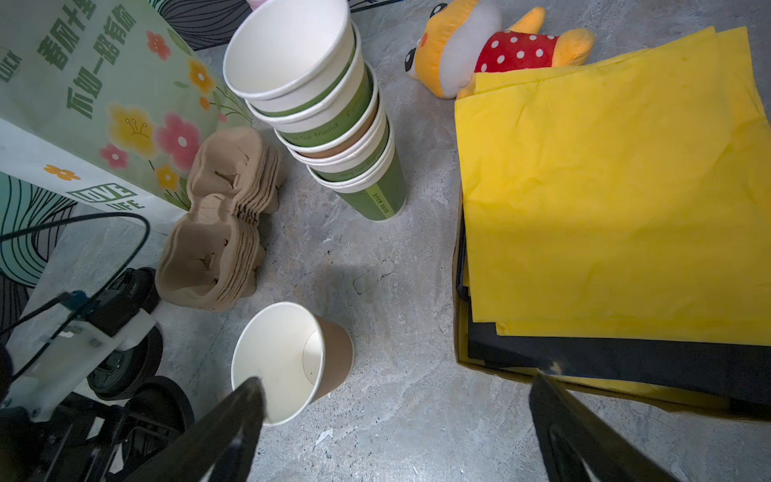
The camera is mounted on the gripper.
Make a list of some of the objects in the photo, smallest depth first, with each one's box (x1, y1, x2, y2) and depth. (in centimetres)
1. green and white paper cup: [247, 33, 373, 147]; 17.8 cm
2. green and white paper cup: [223, 0, 355, 116]; 19.5 cm
3. black folded cloth: [468, 303, 771, 406]; 19.8 cm
4. green and white paper cup: [290, 106, 390, 182]; 21.5 cm
5. yellow paper sheet: [456, 28, 771, 345]; 22.2 cm
6. green and white paper cup: [308, 129, 406, 221]; 27.0 cm
7. brown paper cup: [231, 302, 354, 425]; 30.2 cm
8. yellow plush toy: [405, 0, 595, 99]; 31.0 cm

